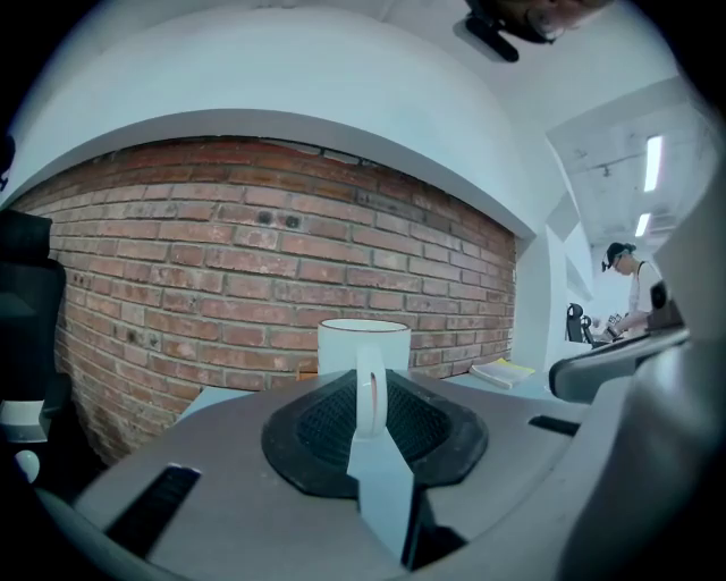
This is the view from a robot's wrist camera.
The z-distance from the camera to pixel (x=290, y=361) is 38.6 centimeters.
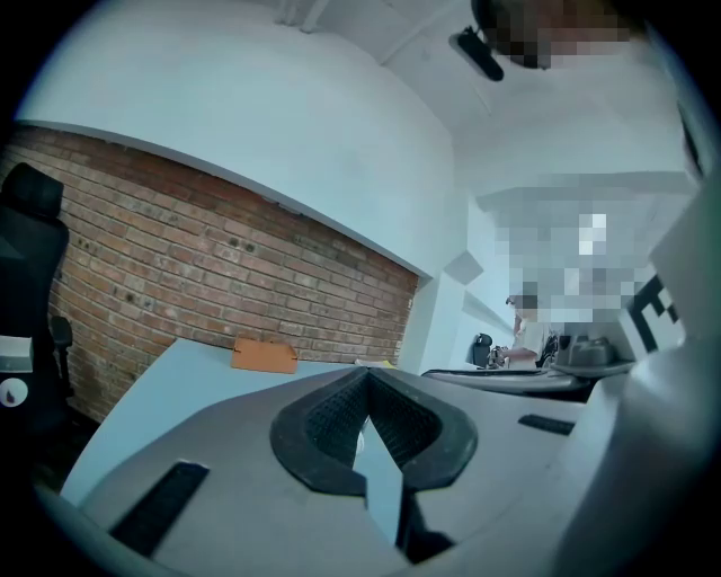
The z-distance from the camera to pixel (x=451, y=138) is 133.9 centimeters.
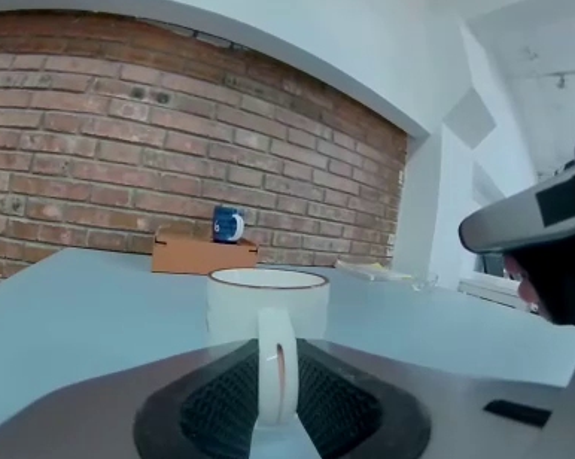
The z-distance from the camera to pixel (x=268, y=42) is 54.2 centimeters.
